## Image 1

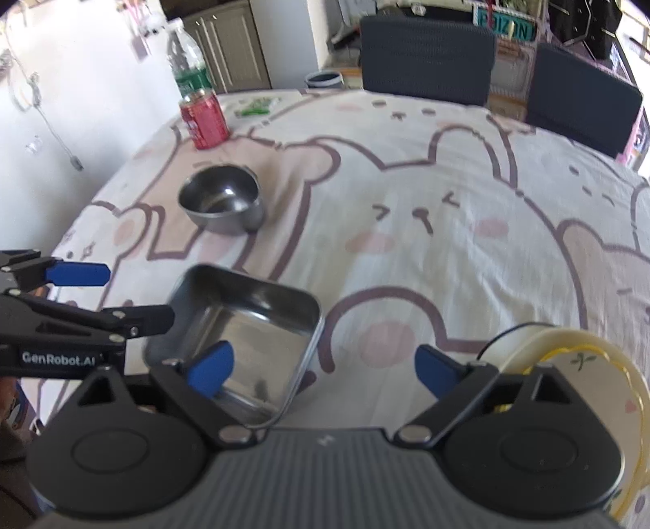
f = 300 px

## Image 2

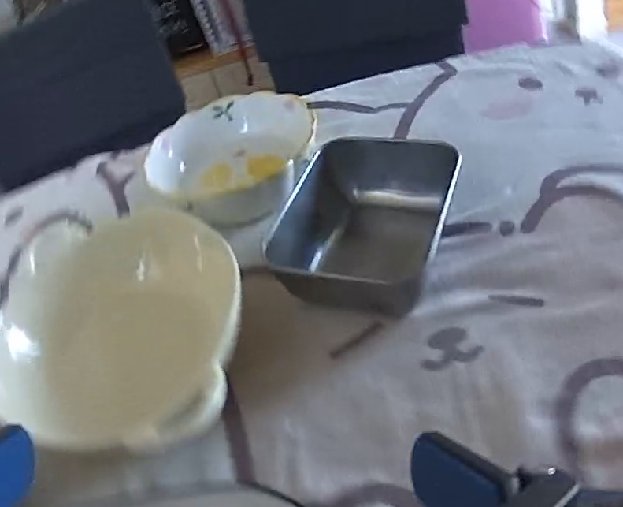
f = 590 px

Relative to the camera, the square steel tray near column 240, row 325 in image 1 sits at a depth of 0.268 m.
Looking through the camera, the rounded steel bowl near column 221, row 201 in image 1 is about 0.363 m away.
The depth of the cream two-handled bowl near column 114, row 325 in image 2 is 0.379 m.
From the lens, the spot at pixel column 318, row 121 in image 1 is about 0.456 m away.
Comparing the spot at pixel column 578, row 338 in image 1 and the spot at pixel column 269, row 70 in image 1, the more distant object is the spot at pixel column 269, row 70 in image 1.
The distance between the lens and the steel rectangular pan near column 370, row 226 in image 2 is 0.420 m.
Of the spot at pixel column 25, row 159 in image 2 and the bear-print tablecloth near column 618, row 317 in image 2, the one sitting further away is the spot at pixel column 25, row 159 in image 2.
